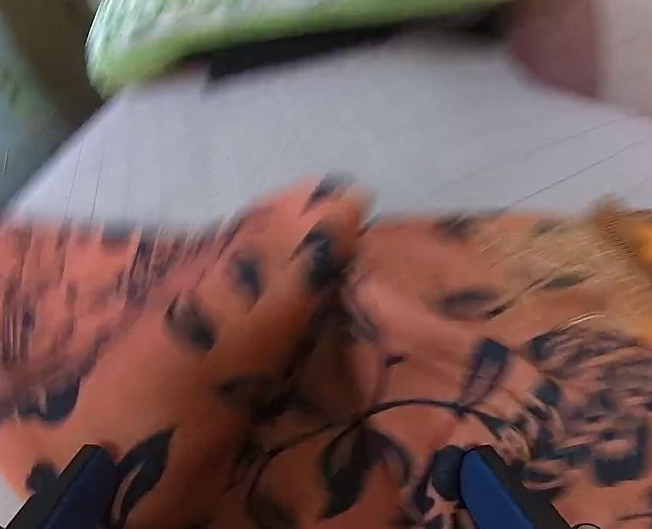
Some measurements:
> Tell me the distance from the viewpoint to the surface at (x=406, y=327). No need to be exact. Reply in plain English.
The camera is 16 centimetres from the surface at (x=406, y=327).
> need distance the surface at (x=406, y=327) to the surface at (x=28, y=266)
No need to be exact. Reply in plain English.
Estimated: 31 centimetres.
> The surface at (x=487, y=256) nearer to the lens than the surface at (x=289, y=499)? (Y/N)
N
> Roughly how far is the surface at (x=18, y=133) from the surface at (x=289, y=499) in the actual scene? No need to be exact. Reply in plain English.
It comes to 93 centimetres.
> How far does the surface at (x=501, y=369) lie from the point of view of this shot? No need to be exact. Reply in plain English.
About 15 centimetres.
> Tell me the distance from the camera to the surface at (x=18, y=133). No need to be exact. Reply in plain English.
Roughly 68 centimetres from the viewpoint.
